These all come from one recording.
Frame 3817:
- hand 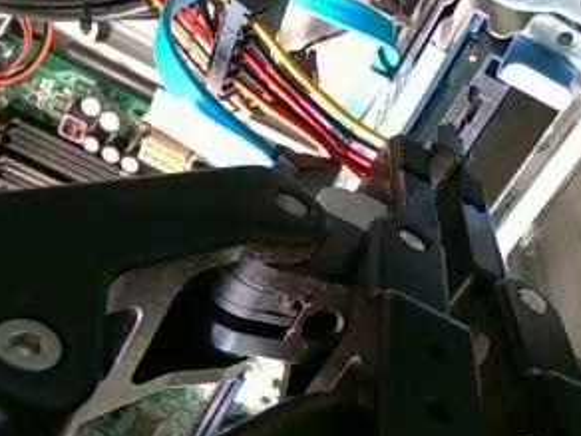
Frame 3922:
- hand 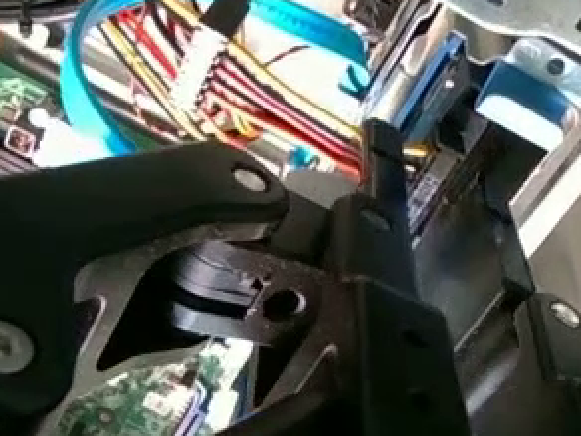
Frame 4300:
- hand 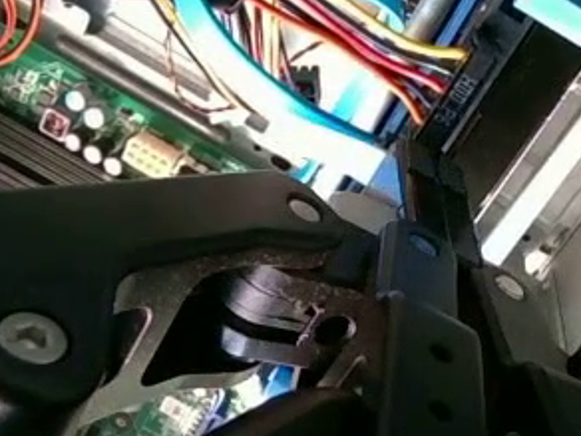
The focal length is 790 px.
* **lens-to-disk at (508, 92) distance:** 156 mm.
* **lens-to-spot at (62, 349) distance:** 75 mm.
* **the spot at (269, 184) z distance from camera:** 117 mm.
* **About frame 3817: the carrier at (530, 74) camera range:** 167 mm.
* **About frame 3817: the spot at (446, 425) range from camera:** 80 mm.
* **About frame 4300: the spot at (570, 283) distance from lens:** 294 mm.
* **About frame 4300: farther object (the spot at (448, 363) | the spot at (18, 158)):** The spot at (18, 158).
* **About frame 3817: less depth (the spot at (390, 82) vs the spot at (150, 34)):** The spot at (390, 82).
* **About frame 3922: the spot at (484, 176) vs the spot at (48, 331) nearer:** The spot at (48, 331).
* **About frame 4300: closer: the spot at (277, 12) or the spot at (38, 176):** The spot at (277, 12).
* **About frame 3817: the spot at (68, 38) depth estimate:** 354 mm.
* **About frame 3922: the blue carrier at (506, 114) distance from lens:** 141 mm.
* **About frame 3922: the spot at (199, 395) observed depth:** 389 mm.
